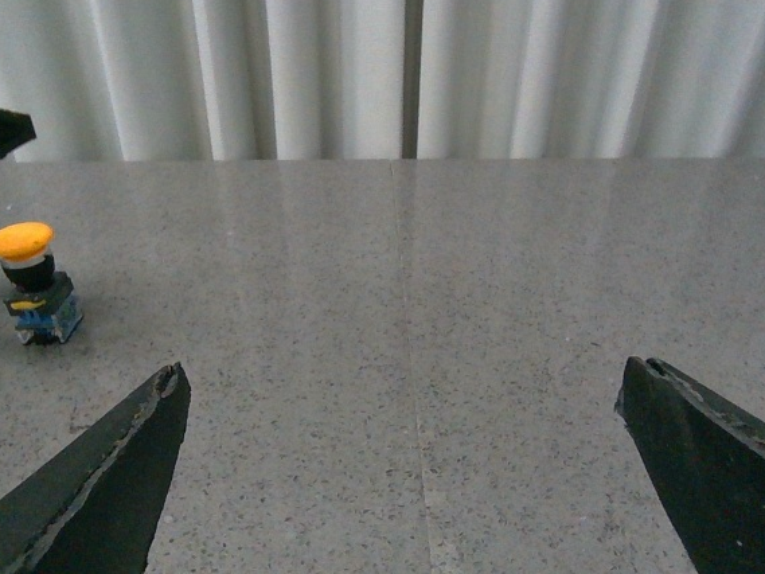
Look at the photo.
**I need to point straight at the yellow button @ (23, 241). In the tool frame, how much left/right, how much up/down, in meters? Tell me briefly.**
Go 0.209 meters to the left and 0.087 meters down.

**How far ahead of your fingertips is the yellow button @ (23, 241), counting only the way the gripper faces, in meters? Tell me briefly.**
Approx. 0.215 meters.

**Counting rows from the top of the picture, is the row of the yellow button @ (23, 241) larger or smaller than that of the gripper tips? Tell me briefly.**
The row number is smaller for the yellow button @ (23, 241).

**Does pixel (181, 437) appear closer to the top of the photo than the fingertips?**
No.

